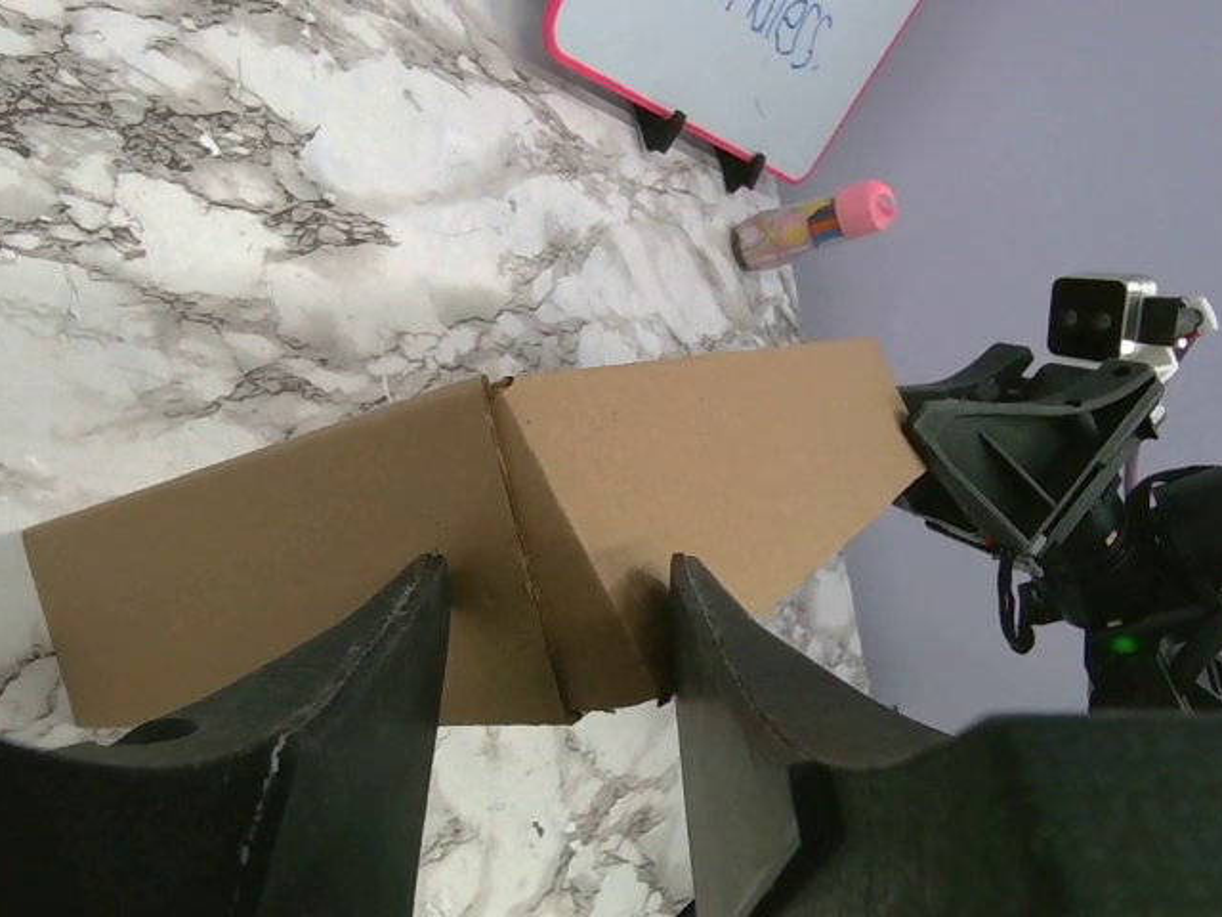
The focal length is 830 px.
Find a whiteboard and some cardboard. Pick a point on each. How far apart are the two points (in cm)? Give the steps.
Whiteboard: pixel (758, 65), depth: about 63.5 cm
Cardboard: pixel (726, 457), depth: about 19.3 cm
Offset across the image: about 32.2 cm
Depth offset = 63.5 - 19.3 = 44.2 cm
Straight-line distance = sqrt(offset across the image^2 + depth offset^2) = sqrt(32.2^2 + 44.2^2) = 54.7 cm
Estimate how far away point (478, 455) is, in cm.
14.0
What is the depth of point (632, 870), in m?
0.45
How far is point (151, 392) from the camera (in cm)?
27.5
